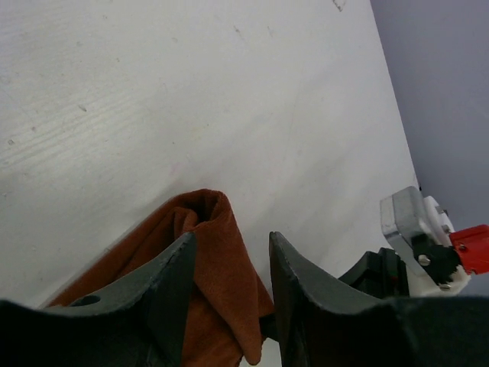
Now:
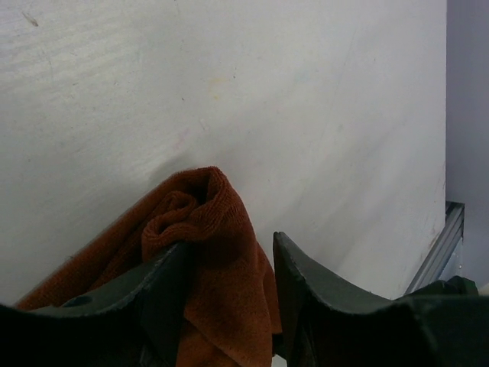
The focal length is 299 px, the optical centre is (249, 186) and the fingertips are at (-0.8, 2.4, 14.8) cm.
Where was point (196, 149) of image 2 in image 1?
[185, 175]
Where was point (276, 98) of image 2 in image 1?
[242, 136]
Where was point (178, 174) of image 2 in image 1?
[178, 196]
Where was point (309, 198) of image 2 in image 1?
[280, 208]
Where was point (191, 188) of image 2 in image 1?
[187, 204]
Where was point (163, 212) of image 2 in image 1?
[169, 221]
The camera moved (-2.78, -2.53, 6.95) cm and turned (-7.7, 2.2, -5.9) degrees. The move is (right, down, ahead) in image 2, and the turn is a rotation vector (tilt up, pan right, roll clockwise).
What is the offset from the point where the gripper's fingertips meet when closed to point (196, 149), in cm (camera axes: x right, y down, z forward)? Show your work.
Match in image 1: (185, 175)
Lens distortion: small
Without the rotation = (185, 175) rotated by (7.7, -2.2, 5.9) degrees = (175, 127)
Shift in y = 127 − 149 = -22 px
Pixels from centre = 127 − 186 = -59 px
Depth = (focal length × move down − pixels from centre × move ahead) / shift = (299 × (-2.53) − (-59) × 6.95) / (-22) = (-756.47 − (-410.05)) / (-22) = -346.42 / (-22) = 15.7 cm
Right of the camera = (x − centre x) × depth / focal length = (196 − 249) × 15.7 / 299 = -2.8 cm
Down from the camera = (y − centre y) × depth / focal length = (149 − 186) × 15.7 / 299 = -1.9 cm
Offset = (right, down, depth) − fingertips = (-2.8, -1.9, 15.7) − (-0.8, 2.4, 14.8) = (-2.0, -4.3, 0.9) cm
Between the fingers? no
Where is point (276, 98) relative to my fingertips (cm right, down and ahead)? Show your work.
Match in image 1: (242, 136)
Lens distortion: small
Without the rotation = (242, 136) rotated by (7.7, -2.2, 5.9) degrees = (238, 92)
Shift in x = 238 − 276 = -38 px
Pixels from centre = 238 − 249 = -11 px
Depth = (focal length × move right − pixels from centre × move ahead) / shift = (299 × (-2.78) − (-11) × 6.95) / (-38) = (-831.22 − (-76.45)) / (-38) = -754.77 / (-38) = 19.9 cm
Right of the camera = (x − centre x) × depth / focal length = (276 − 249) × 19.9 / 299 = 1.8 cm
Down from the camera = (y − centre y) × depth / focal length = (98 − 186) × 19.9 / 299 = -5.9 cm
Offset = (right, down, depth) − fingertips = (1.8, -5.9, 19.9) − (-0.8, 2.4, 14.8) = (2.6, -8.3, 5.1) cm
Between the fingers? no
